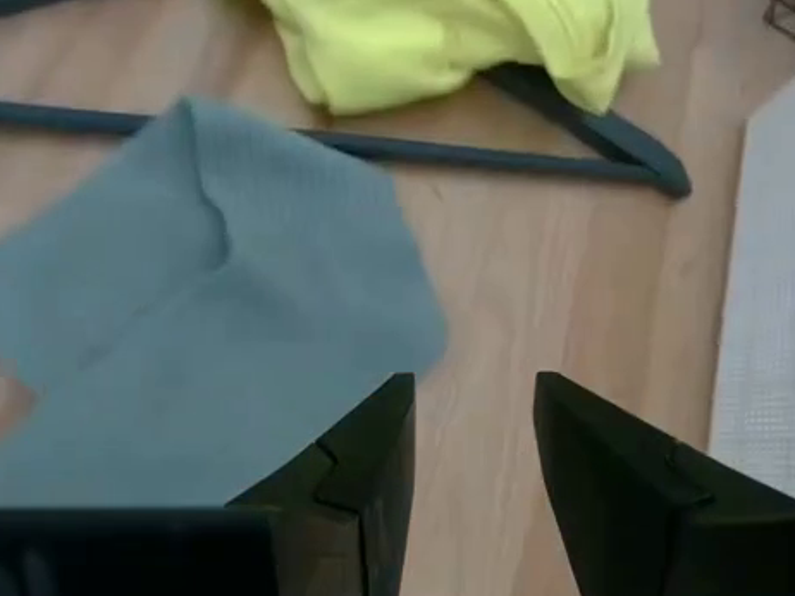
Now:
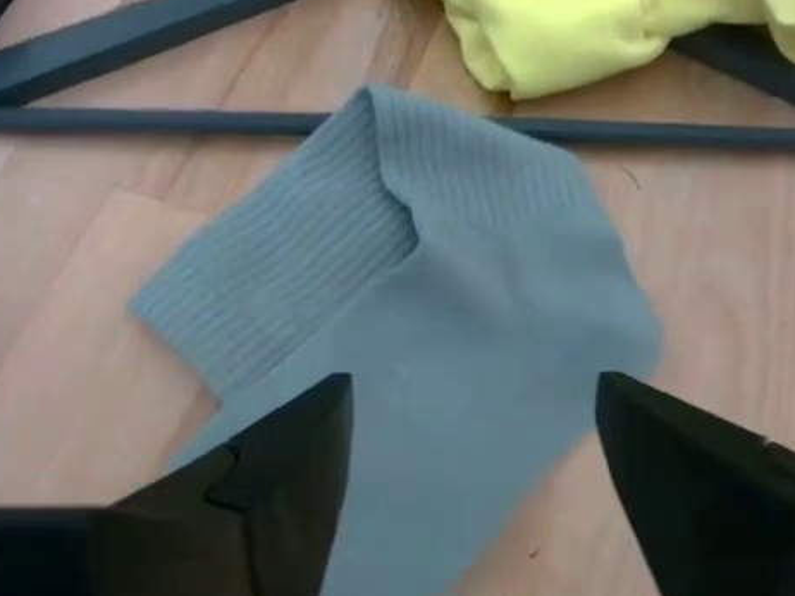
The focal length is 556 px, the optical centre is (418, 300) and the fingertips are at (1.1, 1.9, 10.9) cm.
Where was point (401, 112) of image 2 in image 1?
[221, 128]
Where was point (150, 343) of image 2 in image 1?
out of view
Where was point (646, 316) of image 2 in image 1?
[436, 315]
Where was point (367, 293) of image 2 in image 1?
[183, 294]
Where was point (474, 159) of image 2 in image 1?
[290, 174]
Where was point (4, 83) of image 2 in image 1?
out of view
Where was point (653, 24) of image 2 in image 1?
[456, 58]
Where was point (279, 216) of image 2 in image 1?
[95, 217]
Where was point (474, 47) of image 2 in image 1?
[297, 60]
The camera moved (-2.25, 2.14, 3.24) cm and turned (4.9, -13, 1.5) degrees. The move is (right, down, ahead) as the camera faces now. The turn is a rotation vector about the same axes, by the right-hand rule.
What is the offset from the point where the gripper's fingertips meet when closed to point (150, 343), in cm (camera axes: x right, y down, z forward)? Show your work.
Same point in image 1: out of view, so can't triangulate
Depth: about 19.8 cm
Right of the camera = (x - centre x) * depth / focal length = (150 - 418) * 19.8 / 556 = -9.5 cm
Down from the camera = (y - centre y) * depth / focal length = (343 - 300) * 19.8 / 556 = 1.5 cm
Offset = (right, down, depth) - fingertips = (-9.5, 1.5, 19.8) - (1.1, 1.9, 10.9) = (-10.6, -0.4, 8.9) cm
Is that point where the fingertips would close? no
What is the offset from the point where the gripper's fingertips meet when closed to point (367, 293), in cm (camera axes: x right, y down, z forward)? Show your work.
Same point in image 1: (183, 294)
Lens distortion: small
With the camera's turn undone = (183, 294) rotated by (-4.9, 13, -1.5) degrees = (321, 345)
Parallax in y = 345 - 293 = 52 px
Pixels from centre = 345 - 300 = 45 px
Depth = (focal length * move down - pixels from centre * move ahead) / parallax = (556 * 2.14 - 45 * 3.24) / 52 = (1189.84 - 145.8) / 52 = 1044.04 / 52 = 20.1 cm
Right of the camera = (x - centre x) * depth / focal length = (367 - 418) * 20.1 / 556 = -1.8 cm
Down from the camera = (y - centre y) * depth / focal length = (293 - 300) * 20.1 / 556 = -0.3 cm
Offset = (right, down, depth) - fingertips = (-1.8, -0.3, 20.1) - (1.1, 1.9, 10.9) = (-2.9, -2.2, 9.2) cm
Is that point where the fingertips would close? no
